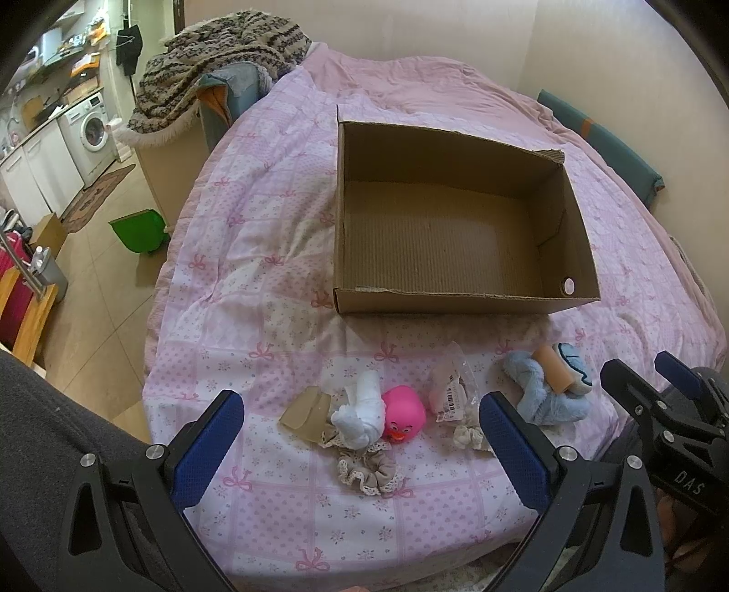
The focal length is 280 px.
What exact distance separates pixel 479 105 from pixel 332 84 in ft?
2.16

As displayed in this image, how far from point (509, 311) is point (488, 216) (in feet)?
0.47

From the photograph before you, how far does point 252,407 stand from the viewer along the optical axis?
0.23m

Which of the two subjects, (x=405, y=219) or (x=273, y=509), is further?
(x=405, y=219)

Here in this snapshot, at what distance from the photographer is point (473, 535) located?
6.03 inches

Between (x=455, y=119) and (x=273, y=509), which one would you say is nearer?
(x=273, y=509)

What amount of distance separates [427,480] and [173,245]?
40.5cm

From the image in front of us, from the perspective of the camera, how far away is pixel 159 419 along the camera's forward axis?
0.594ft

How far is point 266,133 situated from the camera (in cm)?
42.2

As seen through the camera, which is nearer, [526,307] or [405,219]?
[526,307]

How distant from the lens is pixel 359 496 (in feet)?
0.59

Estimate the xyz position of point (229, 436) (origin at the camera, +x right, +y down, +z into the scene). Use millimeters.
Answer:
(-52, 50, 94)

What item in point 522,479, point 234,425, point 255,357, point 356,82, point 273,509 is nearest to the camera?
point 522,479

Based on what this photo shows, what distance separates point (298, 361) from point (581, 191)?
0.85m

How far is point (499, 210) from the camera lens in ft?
1.14

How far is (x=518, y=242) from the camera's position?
33.9 centimetres

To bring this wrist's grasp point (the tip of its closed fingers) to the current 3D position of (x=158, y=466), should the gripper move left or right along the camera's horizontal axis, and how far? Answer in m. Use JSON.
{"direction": "left", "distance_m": 0.057}

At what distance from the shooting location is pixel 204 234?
323mm

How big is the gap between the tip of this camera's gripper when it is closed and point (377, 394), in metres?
0.10

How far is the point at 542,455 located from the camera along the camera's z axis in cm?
6.1

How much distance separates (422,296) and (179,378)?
9.38 inches

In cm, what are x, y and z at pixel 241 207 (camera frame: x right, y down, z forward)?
(-17.3, -14.7, 35.9)

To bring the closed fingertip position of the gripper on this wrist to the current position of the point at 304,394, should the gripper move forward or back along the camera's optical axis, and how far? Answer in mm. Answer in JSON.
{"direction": "forward", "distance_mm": 102}

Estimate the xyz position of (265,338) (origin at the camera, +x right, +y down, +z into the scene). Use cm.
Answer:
(-9.5, 2.8, 26.7)

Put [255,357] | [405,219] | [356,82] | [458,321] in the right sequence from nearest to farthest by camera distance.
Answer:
[255,357], [458,321], [405,219], [356,82]

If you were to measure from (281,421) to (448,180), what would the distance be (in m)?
0.34

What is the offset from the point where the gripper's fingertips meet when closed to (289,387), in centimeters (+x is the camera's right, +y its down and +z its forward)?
(-6.5, 3.6, 11.3)
